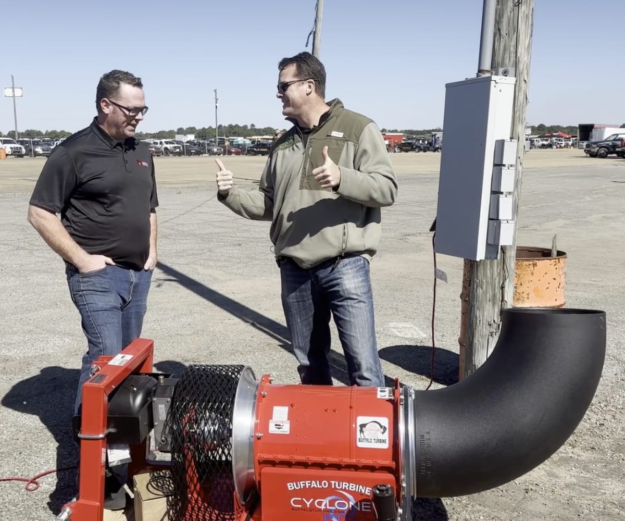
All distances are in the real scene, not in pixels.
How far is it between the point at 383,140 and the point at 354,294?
795 mm

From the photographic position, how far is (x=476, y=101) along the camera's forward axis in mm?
3709

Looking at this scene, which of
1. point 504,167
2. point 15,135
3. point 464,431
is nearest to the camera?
point 464,431

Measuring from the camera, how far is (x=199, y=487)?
242 centimetres

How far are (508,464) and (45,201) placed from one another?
8.02 ft

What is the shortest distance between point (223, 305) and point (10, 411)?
2954mm

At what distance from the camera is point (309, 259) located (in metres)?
3.35

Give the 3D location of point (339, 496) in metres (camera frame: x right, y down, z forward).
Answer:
(0.10, 0.86, 2.38)

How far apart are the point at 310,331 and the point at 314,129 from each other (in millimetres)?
1071

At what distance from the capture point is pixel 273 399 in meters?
2.49

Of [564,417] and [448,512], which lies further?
[448,512]

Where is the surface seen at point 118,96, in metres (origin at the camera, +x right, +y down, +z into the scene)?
(-1.00, -0.84, 3.37)

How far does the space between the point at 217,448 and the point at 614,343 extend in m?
4.61

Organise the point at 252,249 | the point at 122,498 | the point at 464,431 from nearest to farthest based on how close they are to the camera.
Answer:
the point at 464,431 → the point at 122,498 → the point at 252,249

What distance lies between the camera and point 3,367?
17.0 feet

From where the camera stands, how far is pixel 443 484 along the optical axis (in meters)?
2.42

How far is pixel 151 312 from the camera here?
6.78 m

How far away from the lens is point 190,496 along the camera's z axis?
7.98 ft

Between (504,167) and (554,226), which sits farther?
(554,226)

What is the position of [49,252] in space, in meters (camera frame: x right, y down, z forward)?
(-3.94, -0.11, 9.83)

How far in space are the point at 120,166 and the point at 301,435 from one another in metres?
1.87

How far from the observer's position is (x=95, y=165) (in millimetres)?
3373

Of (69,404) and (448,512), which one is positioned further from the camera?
(69,404)
